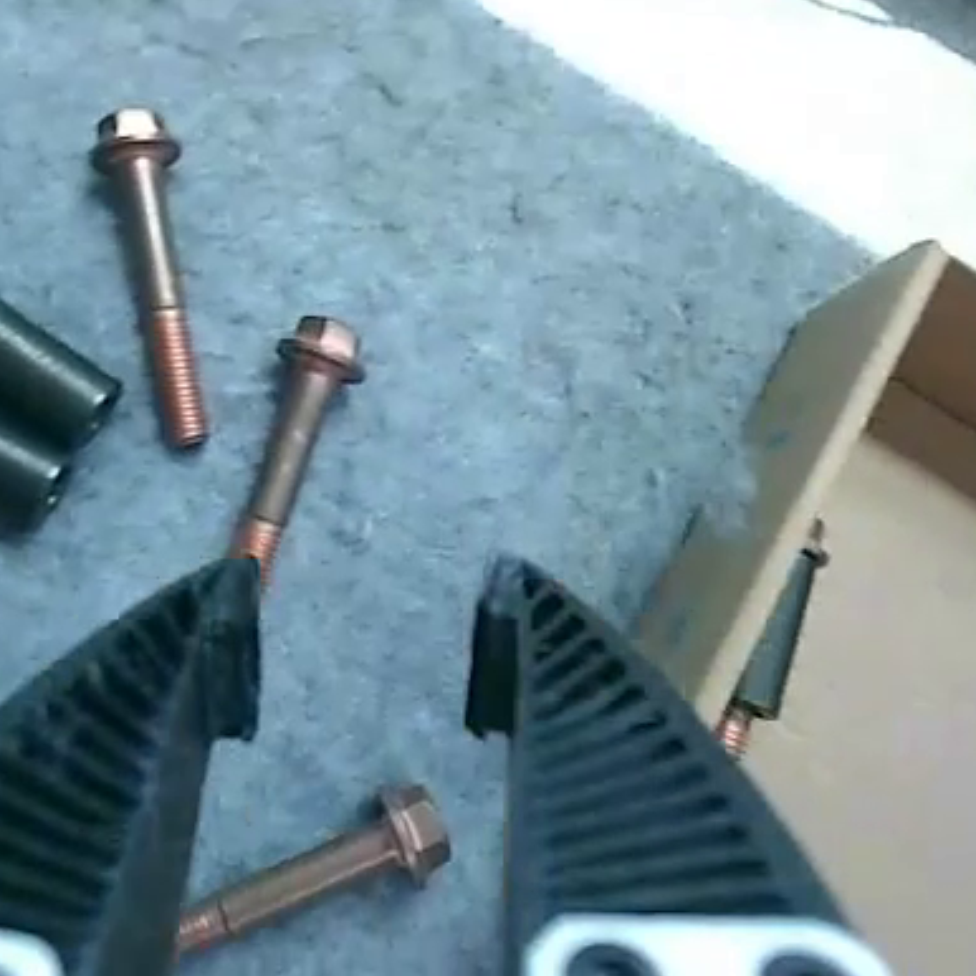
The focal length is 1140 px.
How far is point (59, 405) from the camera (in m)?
0.232
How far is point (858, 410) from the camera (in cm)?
21.4
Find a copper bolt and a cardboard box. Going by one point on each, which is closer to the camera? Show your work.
Copper bolt: at (408, 843), depth ≈ 21.9 cm
Cardboard box: at (946, 749), depth ≈ 25.1 cm
Comparison: 21.9 < 25.1
Answer: copper bolt
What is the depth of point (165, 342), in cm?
24.6
